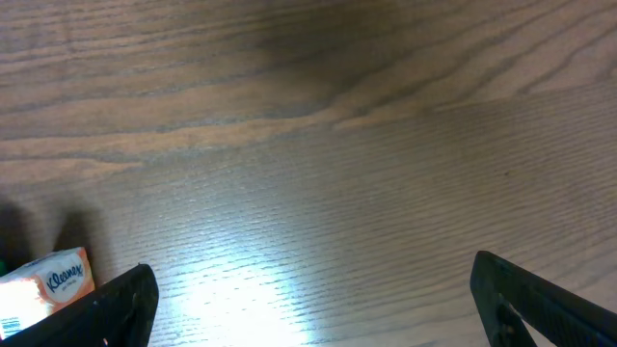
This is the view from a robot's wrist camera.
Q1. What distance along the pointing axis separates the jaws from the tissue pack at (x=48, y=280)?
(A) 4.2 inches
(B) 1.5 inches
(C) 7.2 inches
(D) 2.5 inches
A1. (D)

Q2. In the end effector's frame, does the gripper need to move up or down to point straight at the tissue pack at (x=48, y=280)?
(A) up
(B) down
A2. (B)

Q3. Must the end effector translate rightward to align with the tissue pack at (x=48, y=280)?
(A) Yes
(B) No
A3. (B)

